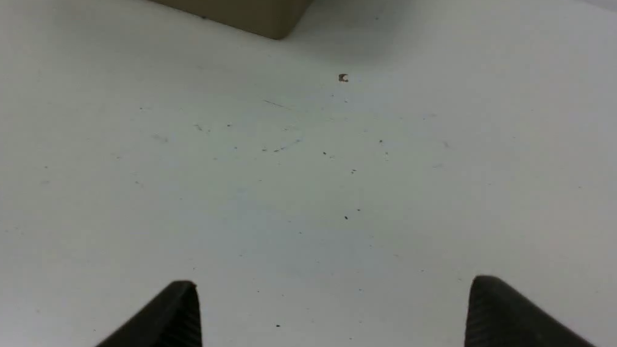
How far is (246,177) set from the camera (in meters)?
0.40

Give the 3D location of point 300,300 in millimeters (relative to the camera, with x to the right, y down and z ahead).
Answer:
(-5, 79, 343)

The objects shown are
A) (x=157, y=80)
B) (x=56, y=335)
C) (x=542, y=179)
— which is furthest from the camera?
(x=157, y=80)

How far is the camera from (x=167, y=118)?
428 millimetres

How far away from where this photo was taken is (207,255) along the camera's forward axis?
14.12 inches

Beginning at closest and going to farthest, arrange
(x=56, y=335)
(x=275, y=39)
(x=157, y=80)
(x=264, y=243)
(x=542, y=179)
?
(x=56, y=335) < (x=264, y=243) < (x=542, y=179) < (x=157, y=80) < (x=275, y=39)

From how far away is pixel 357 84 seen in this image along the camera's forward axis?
460 mm

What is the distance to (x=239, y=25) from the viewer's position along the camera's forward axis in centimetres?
48.3

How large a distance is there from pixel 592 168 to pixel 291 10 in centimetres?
26.6

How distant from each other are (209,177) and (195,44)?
14.4 cm

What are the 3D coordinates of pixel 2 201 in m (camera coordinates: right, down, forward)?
(-0.206, 0.019, 0.378)

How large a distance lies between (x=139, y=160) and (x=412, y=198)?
19.8 cm

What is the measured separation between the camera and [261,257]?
0.36 meters

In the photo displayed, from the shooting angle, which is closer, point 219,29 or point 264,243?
point 264,243

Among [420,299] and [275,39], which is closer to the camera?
[420,299]

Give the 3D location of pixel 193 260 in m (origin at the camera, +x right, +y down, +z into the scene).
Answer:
(-0.074, 0.056, 0.356)

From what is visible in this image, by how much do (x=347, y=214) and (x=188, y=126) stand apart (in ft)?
0.47

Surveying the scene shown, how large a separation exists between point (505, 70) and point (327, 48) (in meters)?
0.15

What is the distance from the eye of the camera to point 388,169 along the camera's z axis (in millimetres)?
407

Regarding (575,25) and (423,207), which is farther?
(575,25)

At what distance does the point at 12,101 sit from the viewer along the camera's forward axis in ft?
1.42

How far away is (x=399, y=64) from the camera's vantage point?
18.79 inches

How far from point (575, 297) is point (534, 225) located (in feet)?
0.18
